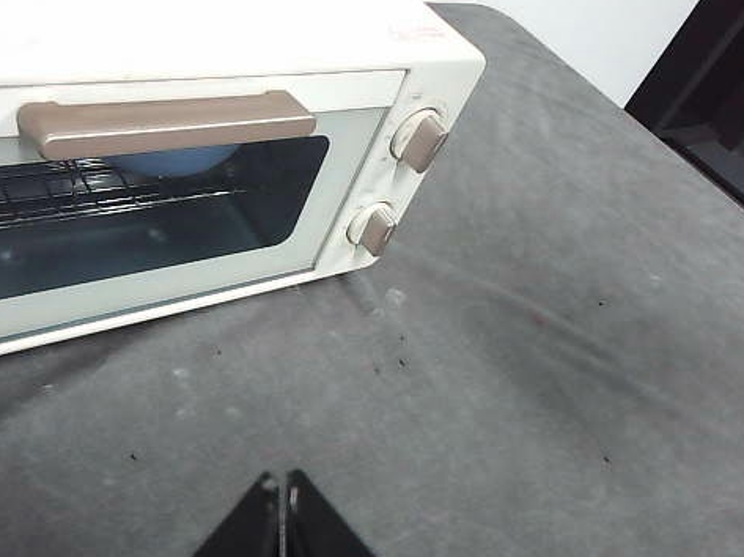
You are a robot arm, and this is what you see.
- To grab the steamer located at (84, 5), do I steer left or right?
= left
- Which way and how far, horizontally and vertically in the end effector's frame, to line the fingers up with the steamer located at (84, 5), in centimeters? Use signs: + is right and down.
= (-9.0, -9.1)
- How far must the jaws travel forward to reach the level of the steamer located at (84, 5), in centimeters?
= 24.5
